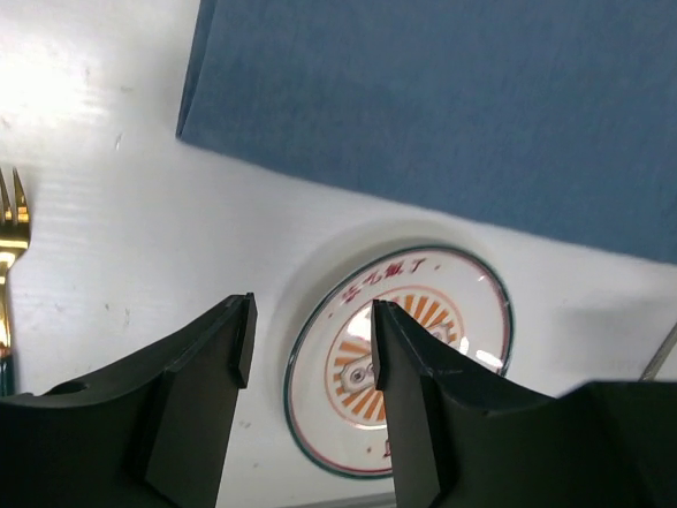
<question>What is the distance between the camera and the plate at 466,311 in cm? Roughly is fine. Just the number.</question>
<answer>38</answer>
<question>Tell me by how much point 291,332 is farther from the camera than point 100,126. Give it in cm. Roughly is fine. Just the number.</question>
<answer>8</answer>
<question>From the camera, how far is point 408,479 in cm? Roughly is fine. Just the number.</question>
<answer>9</answer>
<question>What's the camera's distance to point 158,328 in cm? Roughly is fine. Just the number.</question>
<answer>28</answer>
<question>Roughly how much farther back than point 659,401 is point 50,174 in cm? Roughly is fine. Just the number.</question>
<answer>20</answer>
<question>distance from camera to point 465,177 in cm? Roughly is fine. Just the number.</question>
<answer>33</answer>
